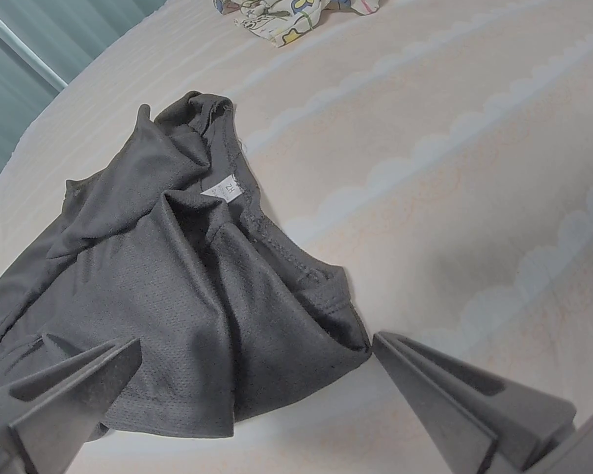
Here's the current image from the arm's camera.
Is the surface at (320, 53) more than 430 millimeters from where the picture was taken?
No
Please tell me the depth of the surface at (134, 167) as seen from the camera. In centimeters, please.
16.3
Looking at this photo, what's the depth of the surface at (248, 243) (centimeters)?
11.8
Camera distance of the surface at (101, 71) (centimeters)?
51.9
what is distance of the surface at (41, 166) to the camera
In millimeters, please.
345
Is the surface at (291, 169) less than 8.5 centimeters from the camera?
No
